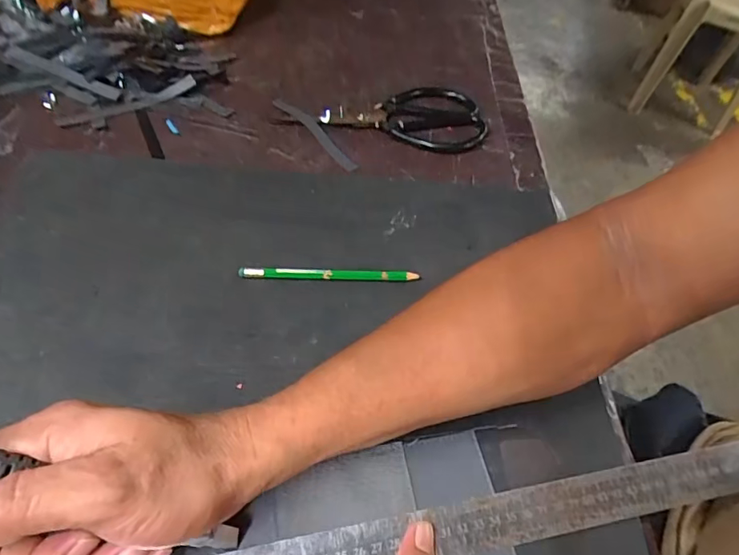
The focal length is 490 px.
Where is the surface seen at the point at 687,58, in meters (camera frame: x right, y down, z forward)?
(1.443, -0.991, 2.246)

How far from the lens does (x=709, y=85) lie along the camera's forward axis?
2.33 metres

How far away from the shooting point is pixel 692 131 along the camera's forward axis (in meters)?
2.05

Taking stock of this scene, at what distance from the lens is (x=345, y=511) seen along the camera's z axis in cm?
28.9

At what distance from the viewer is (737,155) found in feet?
0.77

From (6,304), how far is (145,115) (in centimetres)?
24.4

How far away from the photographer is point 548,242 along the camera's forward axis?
29.7 centimetres

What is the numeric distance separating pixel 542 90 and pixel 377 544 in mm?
2206

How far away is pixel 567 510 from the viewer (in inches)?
11.44

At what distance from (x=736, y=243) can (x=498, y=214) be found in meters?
0.23

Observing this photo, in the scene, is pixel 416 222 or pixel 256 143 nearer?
pixel 416 222

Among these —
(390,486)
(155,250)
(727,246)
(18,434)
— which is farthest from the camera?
(155,250)

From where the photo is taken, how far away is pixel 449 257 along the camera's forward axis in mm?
418

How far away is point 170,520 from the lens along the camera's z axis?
203 millimetres

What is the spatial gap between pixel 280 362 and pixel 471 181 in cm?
25.9

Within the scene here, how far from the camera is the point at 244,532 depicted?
0.896ft

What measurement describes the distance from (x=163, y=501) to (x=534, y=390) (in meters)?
0.20

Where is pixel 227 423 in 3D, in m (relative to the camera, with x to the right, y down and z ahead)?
(-0.069, 0.071, 0.239)

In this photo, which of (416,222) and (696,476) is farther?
(416,222)

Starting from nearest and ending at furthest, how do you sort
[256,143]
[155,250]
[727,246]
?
[727,246] → [155,250] → [256,143]

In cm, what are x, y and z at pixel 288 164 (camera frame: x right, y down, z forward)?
(-7.9, -11.0, 48.2)

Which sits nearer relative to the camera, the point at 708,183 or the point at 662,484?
the point at 708,183

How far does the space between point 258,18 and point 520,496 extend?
65.0cm
